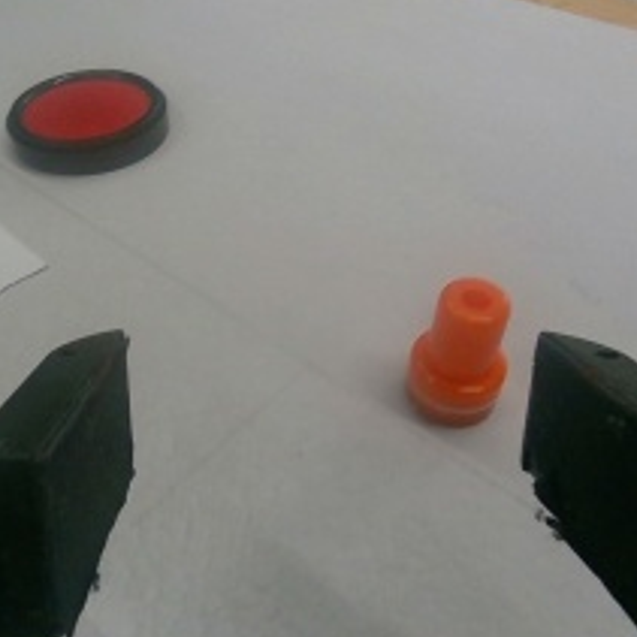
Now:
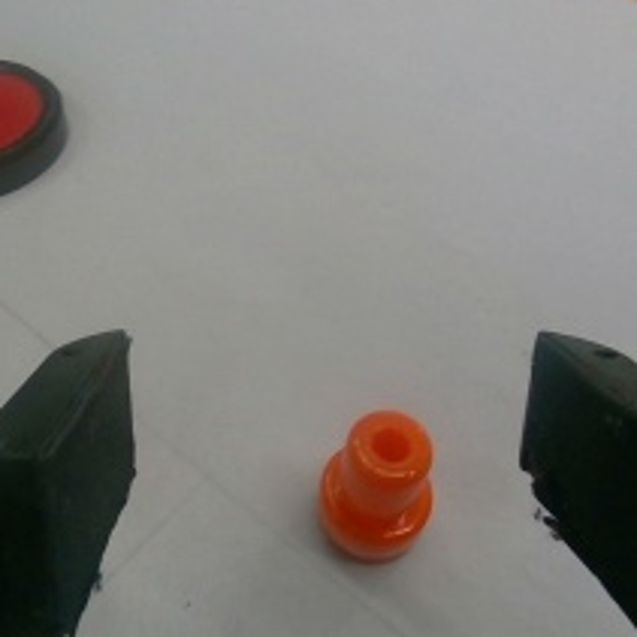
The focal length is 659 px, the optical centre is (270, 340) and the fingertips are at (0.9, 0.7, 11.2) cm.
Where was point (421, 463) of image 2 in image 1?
[501, 314]
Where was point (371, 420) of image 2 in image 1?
[458, 283]
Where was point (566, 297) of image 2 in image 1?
[605, 277]
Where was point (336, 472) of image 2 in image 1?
[424, 345]
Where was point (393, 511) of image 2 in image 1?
[478, 364]
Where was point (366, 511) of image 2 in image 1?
[455, 369]
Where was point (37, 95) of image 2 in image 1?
[147, 96]
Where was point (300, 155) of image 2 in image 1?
[369, 145]
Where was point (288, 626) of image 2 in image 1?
[386, 470]
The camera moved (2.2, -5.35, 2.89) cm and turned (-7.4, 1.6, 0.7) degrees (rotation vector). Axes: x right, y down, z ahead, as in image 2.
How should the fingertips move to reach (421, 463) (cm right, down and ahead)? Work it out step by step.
Same point in image 1: (501, 314)
Lens distortion: small
Corrected for the turn = (501, 314) rotated by (7.4, -1.6, -0.7) degrees = (483, 226)
Shift in y = 226 - 463 = -237 px
Pixels from centre = 226 - 340 = -114 px
Depth = (focal length · move down - pixels from centre · move ahead) / shift = (659 · (-5.35) - (-114) · 2.89) / (-237) = (-3525.65 - (-329.46)) / (-237) = -3196.19 / (-237) = 13.5 cm
Right of the camera = (x - centre x) · depth / focal length = (421 - 270) · 13.5 / 659 = 3.1 cm
Down from the camera = (y - centre y) · depth / focal length = (463 - 340) · 13.5 / 659 = 2.5 cm
Offset = (right, down, depth) - fingertips = (3.1, 2.5, 13.5) - (0.9, 0.7, 11.2) = (2.2, 1.8, 2.3) cm
Between the fingers? no
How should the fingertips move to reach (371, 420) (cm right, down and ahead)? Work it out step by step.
Same point in image 1: (458, 283)
Lens distortion: small
Corrected for the turn = (458, 283) rotated by (7.4, -1.6, -0.7) degrees = (441, 194)
Shift in y = 194 - 420 = -226 px
Pixels from centre = 194 - 340 = -146 px
Depth = (focal length · move down - pixels from centre · move ahead) / shift = (659 · (-5.35) - (-146) · 2.89) / (-226) = (-3525.65 - (-421.94)) / (-226) = -3103.71 / (-226) = 13.7 cm
Right of the camera = (x - centre x) · depth / focal length = (371 - 270) · 13.7 / 659 = 2.1 cm
Down from the camera = (y - centre y) · depth / focal length = (420 - 340) · 13.7 / 659 = 1.7 cm
Offset = (right, down, depth) - fingertips = (2.1, 1.7, 13.7) - (0.9, 0.7, 11.2) = (1.2, 1.0, 2.5) cm
Between the fingers? no
